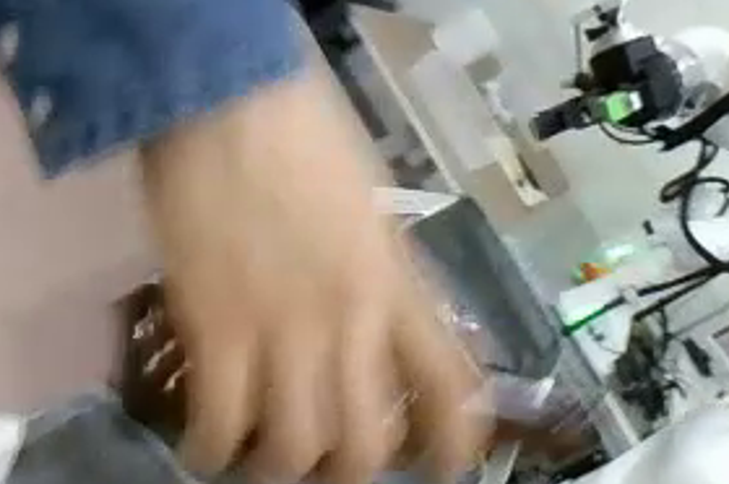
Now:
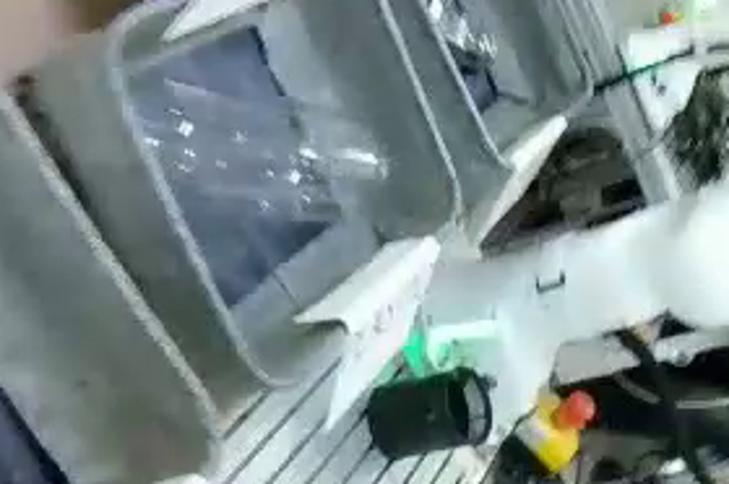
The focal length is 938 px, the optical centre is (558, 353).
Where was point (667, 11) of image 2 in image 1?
[589, 265]
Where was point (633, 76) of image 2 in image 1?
[572, 331]
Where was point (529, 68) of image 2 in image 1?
[505, 339]
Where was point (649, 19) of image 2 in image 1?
[574, 275]
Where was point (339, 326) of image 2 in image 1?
out of view
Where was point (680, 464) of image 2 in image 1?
out of view
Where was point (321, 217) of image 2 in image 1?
out of view
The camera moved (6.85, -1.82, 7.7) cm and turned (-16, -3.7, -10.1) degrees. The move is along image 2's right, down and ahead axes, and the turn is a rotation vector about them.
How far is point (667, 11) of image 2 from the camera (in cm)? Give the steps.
Match in image 1: (589, 265)
Lens distortion: too large to triangulate
Depth by eye ≈ 227.1 cm
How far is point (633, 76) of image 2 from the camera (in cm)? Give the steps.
Match in image 1: (572, 331)
Lens distortion: too large to triangulate
Depth by eye ≈ 196.6 cm
